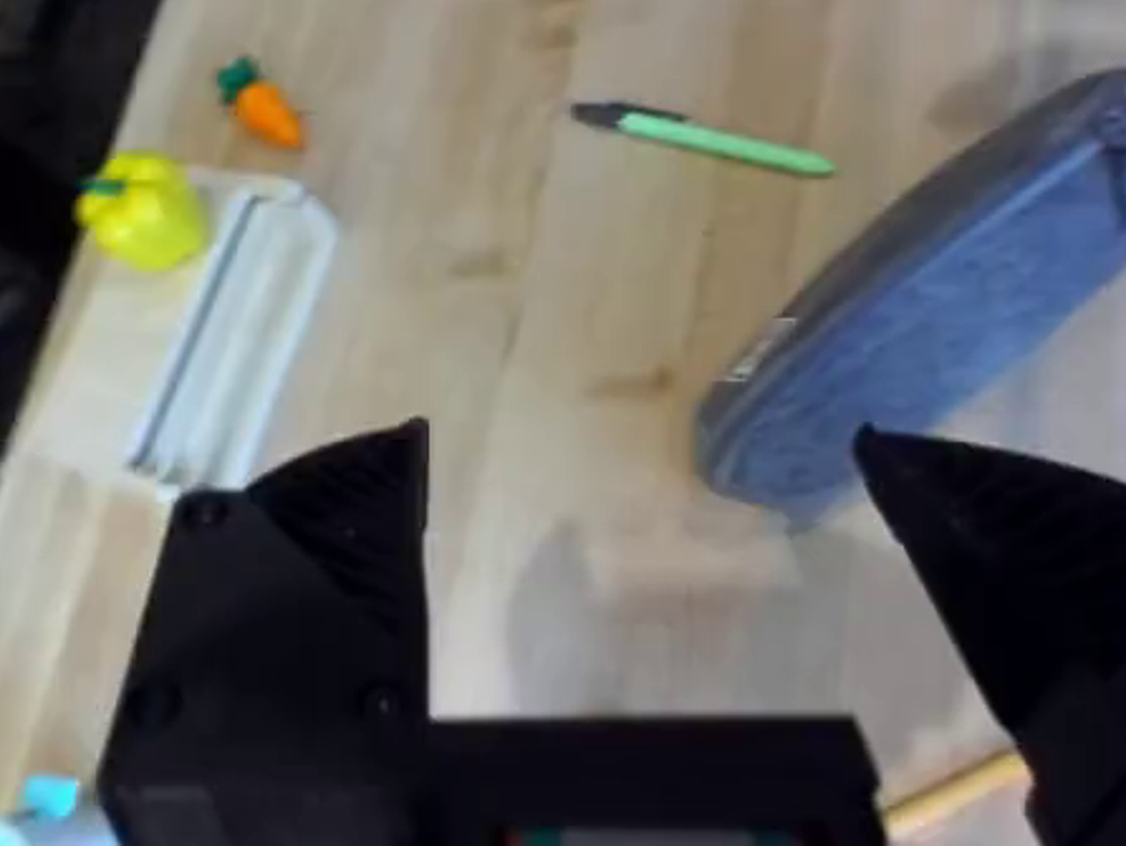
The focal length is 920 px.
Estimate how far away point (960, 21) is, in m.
0.475
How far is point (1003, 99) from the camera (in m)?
0.457
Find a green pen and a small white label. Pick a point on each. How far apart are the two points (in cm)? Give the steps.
Green pen: at (667, 127), depth ≈ 50.3 cm
Small white label: at (778, 327), depth ≈ 39.5 cm
Gap across the image ≈ 11.9 cm
Depth gap = 50.3 − 39.5 = 10.8 cm
Straight-line distance = √(gap across the image² + depth gap²) = √(11.9² + 10.8²) = 16.1 cm
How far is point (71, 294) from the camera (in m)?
0.616
